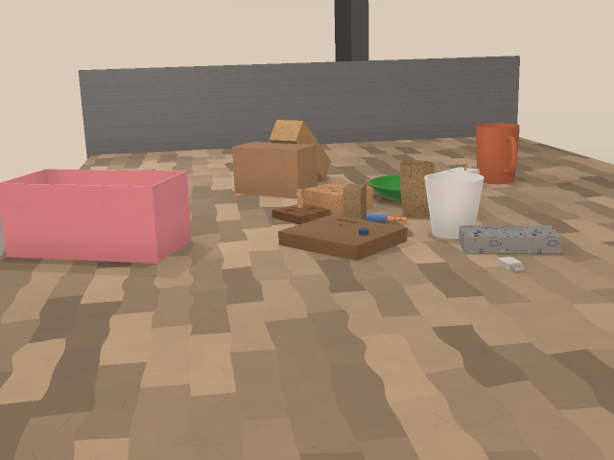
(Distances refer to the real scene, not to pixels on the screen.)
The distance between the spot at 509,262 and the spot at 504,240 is 6.5 cm.
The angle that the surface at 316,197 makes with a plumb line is 0 degrees.
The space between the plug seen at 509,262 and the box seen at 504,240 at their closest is 3.9 cm.
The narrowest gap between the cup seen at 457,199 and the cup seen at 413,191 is 5.6 cm.
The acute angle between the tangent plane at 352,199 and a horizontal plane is 90 degrees.
